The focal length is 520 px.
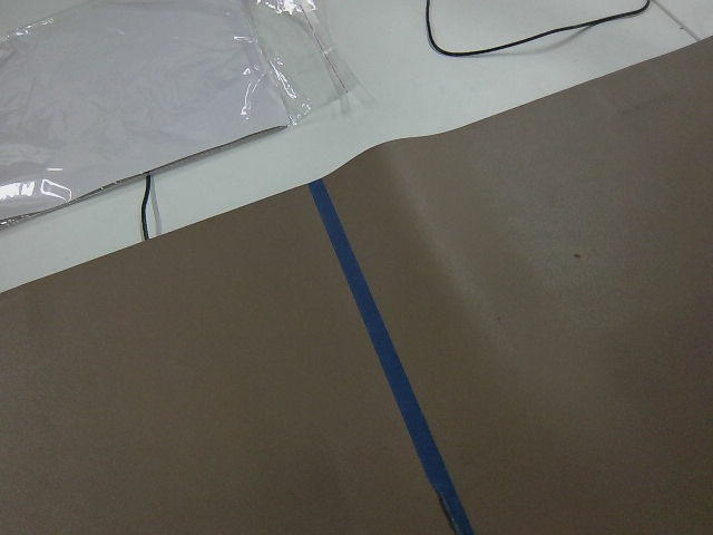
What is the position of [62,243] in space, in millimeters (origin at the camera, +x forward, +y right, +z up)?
(476, -270, 25)

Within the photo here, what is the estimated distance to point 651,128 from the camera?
1.091 feet

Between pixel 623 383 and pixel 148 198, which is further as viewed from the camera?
pixel 148 198

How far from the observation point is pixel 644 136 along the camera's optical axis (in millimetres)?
330

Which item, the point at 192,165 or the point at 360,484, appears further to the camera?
the point at 192,165

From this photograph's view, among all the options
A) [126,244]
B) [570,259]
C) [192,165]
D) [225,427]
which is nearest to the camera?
[225,427]

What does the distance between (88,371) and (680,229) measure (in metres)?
0.349

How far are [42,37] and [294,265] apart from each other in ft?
1.775

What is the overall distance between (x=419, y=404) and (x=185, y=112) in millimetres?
416

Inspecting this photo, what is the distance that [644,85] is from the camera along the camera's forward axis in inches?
13.80

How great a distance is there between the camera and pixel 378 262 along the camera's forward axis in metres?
0.308

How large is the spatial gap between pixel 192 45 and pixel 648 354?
0.553 metres

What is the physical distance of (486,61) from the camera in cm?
52.8

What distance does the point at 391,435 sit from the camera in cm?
26.0

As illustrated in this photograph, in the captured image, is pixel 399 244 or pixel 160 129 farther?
pixel 160 129

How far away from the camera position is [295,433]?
26.6 cm

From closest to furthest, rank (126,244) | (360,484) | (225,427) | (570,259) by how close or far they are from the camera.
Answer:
(360,484), (225,427), (570,259), (126,244)

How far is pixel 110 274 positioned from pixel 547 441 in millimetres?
272

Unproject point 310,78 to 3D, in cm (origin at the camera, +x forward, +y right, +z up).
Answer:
(54.6, -4.9, 20.2)

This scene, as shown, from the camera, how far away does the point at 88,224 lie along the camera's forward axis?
483 millimetres

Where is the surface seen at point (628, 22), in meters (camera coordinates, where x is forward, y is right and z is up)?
(0.532, 0.280, 0.255)

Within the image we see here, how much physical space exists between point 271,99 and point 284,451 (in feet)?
1.265

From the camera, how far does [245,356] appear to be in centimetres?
29.0
